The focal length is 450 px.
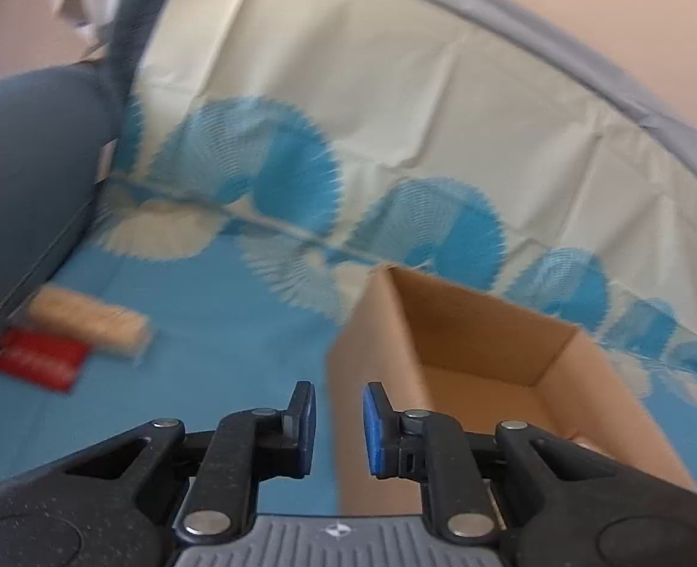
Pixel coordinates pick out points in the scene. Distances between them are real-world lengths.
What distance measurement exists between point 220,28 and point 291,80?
0.12 m

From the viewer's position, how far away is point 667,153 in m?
0.73

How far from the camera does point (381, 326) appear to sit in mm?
357

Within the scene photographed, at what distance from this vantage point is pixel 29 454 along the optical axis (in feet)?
0.76

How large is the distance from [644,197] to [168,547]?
0.94 m

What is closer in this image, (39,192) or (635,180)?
(39,192)

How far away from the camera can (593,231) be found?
731mm

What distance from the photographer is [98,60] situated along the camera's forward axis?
49.1 centimetres

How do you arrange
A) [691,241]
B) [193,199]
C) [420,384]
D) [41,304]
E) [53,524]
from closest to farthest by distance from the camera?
[53,524] < [420,384] < [41,304] < [193,199] < [691,241]

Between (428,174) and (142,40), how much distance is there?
443 mm

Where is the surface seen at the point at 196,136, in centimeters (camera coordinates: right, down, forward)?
(-19.2, -18.5, 52.2)

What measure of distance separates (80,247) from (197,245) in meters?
0.15

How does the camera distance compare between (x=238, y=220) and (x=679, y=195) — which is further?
(x=679, y=195)

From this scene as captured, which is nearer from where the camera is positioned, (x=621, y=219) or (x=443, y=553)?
(x=443, y=553)

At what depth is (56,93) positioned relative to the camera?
0.38 m

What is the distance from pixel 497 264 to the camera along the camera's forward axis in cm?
71.1

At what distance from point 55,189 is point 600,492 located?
453 millimetres

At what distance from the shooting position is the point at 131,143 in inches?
20.24

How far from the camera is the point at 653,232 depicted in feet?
2.52

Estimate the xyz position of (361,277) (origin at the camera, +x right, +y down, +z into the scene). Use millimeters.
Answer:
(18, -9, 639)

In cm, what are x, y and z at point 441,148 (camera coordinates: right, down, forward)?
(13.6, -19.5, 62.2)

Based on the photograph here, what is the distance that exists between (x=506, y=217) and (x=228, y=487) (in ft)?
2.25

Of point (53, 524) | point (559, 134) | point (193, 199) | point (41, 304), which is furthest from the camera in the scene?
point (559, 134)
